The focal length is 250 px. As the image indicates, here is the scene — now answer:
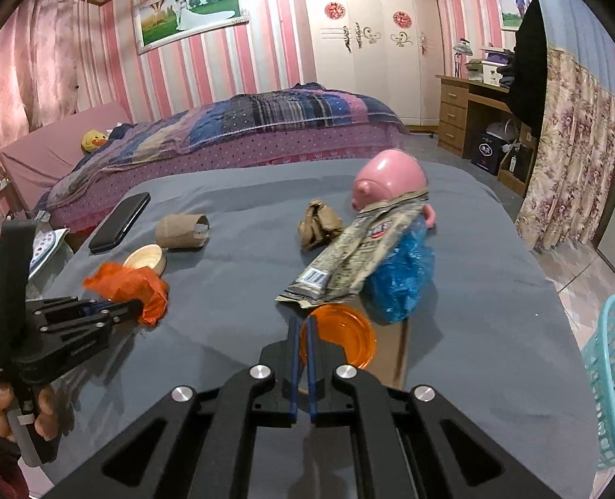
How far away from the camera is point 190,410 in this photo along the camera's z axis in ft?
0.184

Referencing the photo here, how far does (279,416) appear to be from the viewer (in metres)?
0.064

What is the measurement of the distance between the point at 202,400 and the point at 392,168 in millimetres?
267

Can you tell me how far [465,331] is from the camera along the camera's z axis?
0.545ft

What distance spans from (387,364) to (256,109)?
1210 millimetres

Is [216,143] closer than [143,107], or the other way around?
[216,143]

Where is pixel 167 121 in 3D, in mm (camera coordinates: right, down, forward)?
(-1291, -1209, 1870)

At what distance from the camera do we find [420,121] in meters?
2.461

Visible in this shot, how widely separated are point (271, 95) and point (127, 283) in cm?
173.1

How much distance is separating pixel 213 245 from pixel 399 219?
0.687 feet

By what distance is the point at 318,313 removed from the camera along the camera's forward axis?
0.133 metres

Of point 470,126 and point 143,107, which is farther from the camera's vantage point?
point 143,107

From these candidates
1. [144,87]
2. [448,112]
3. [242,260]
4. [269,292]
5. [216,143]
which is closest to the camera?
[269,292]

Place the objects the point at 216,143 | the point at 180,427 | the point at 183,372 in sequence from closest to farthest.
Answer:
the point at 180,427, the point at 183,372, the point at 216,143

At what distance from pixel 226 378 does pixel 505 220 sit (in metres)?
0.375

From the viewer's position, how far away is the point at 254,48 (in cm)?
216.8

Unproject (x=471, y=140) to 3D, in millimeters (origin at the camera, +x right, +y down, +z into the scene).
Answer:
(1449, -968, 1729)

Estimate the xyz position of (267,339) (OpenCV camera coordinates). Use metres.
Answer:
(-0.031, 0.070, 0.185)

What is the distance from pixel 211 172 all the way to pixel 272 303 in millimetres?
357

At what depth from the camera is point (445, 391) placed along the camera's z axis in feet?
0.439

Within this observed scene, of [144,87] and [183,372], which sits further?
[144,87]

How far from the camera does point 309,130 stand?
1055 millimetres

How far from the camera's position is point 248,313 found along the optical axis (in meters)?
0.206
